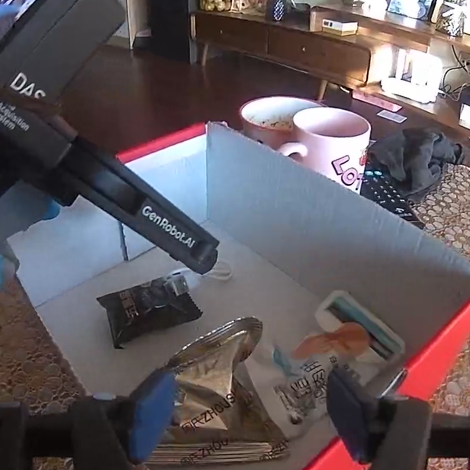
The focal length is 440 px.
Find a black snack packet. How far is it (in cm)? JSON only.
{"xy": [150, 312], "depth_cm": 32.4}
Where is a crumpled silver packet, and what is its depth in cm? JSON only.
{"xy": [215, 374], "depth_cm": 26.0}
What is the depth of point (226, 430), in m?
0.253
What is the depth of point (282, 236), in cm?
37.6
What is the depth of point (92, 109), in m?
2.010
